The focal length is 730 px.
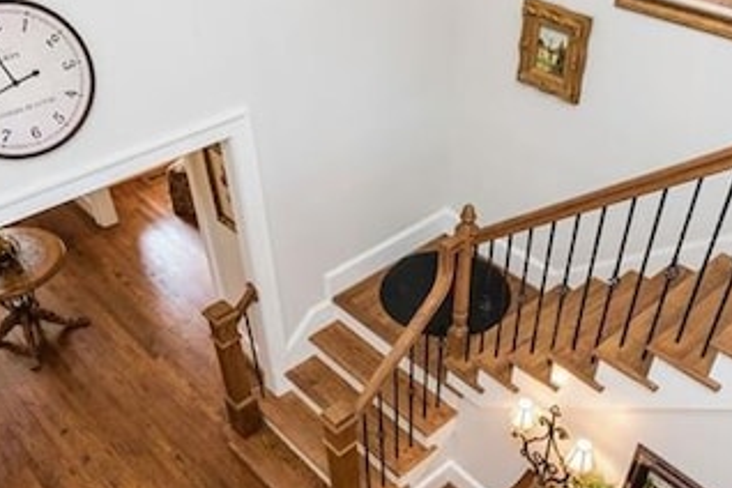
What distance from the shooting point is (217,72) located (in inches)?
128

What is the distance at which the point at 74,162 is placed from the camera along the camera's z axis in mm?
2946

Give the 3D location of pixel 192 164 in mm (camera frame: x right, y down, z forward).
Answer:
(-970, -433, 4257)

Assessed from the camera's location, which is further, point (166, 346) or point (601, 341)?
point (166, 346)

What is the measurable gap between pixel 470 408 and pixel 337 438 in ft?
2.77

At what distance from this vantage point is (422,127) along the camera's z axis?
450 centimetres

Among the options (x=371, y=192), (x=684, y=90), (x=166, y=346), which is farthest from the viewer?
(x=166, y=346)

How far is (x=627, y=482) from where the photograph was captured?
3080mm

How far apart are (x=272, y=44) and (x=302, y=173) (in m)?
0.72

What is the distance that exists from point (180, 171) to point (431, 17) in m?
3.01

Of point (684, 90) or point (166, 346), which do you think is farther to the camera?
point (166, 346)

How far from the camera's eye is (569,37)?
3830 millimetres

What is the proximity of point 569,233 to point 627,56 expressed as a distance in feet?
3.55

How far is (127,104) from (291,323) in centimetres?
176

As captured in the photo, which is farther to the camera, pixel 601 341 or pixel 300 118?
pixel 300 118

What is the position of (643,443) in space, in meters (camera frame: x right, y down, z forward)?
(1.17, 0.84, 2.93)

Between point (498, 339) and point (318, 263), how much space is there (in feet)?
4.12

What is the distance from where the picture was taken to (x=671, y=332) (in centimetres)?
284

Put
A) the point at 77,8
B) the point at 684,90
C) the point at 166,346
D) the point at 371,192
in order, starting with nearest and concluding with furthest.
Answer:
the point at 77,8 → the point at 684,90 → the point at 371,192 → the point at 166,346

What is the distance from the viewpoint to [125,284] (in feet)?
19.1

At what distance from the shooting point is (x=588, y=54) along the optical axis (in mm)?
3821

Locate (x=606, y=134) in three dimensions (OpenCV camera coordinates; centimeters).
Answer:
(130, -58, 392)

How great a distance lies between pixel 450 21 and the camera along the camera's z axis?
4.30m
